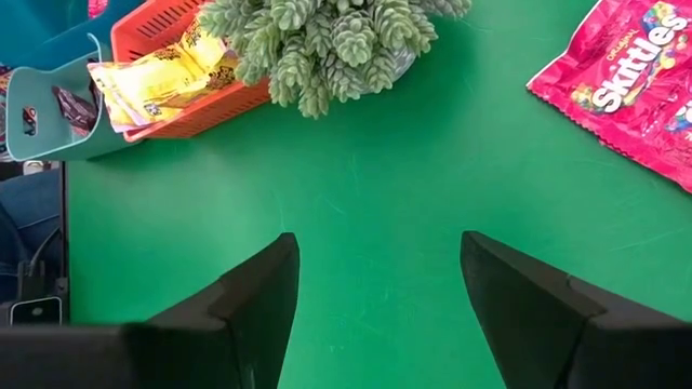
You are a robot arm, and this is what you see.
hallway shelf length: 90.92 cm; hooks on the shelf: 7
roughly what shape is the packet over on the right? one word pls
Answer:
rectangular
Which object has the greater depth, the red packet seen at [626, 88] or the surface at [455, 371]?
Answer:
The surface at [455, 371]
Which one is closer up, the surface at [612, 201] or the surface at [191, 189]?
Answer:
The surface at [612, 201]
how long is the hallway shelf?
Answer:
90.92 cm
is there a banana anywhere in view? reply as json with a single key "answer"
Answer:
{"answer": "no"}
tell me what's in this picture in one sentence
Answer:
a gripper's two dark fingers hang over a green tabletop with a succulent-like plant, a bag of skittles and some colorful baskets holding snack packets.
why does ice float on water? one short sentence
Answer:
ice is less dense than liquid water.
